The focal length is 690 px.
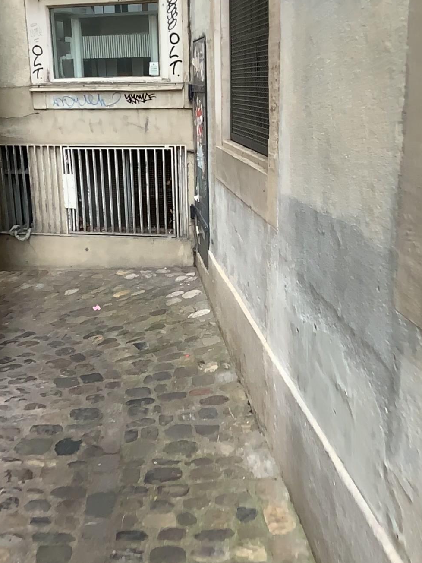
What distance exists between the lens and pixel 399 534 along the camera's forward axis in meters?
1.33

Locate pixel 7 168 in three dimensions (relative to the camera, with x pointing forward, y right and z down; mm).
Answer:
(4697, -1408, -781)

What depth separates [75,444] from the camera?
2.53 metres

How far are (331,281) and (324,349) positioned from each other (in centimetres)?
19

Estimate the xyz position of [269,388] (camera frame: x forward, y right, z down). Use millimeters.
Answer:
(2335, 197, 361)

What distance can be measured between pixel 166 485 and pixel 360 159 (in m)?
1.34

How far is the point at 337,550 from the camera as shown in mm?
1707

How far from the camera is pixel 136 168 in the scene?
14.6ft

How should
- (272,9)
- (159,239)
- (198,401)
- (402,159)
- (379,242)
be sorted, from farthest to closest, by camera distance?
(159,239) → (198,401) → (272,9) → (379,242) → (402,159)

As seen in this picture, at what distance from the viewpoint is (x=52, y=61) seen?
440 cm

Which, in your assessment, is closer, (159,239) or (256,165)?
(256,165)

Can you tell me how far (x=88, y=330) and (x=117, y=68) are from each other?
74.6 inches

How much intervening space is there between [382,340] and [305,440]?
2.34 feet

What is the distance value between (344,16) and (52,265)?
11.7 feet

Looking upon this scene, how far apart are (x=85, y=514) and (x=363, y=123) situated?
147 centimetres

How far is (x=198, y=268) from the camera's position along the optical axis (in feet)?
14.3

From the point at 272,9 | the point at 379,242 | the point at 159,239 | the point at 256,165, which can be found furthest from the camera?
the point at 159,239

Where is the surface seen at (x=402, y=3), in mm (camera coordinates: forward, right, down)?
(1188, 330, -480)

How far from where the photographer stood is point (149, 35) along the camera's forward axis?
4421 mm

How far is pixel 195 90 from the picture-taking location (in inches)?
151

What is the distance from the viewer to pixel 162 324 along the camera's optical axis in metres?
3.64

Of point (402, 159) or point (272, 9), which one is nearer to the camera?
point (402, 159)

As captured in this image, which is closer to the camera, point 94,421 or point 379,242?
point 379,242
